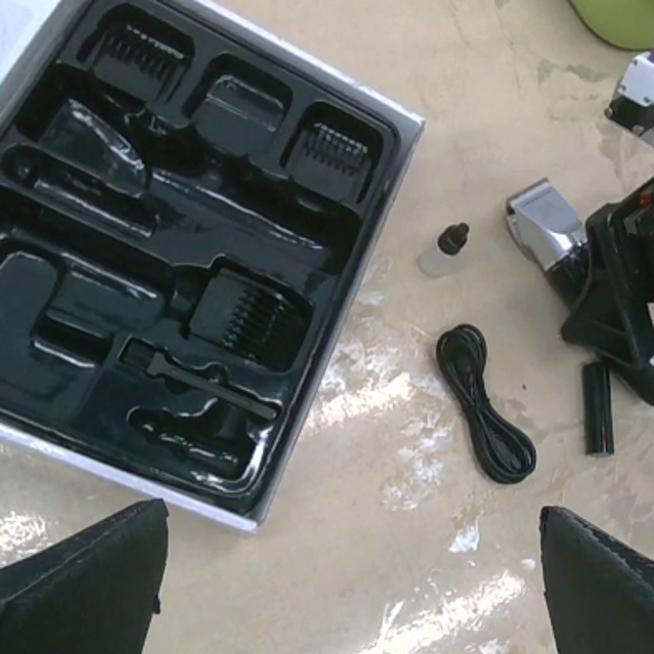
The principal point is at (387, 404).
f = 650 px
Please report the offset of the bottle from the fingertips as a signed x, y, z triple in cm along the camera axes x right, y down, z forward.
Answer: 4.3, -12.1, 28.2
